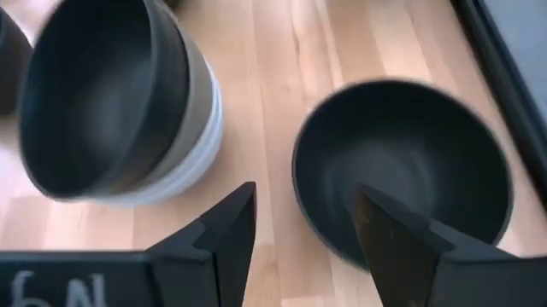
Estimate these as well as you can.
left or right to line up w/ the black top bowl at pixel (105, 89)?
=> left
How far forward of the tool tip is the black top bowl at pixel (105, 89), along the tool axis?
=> 5.4 in
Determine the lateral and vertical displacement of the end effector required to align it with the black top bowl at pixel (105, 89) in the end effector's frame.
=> left: 6.0 in, then up: 1.0 in
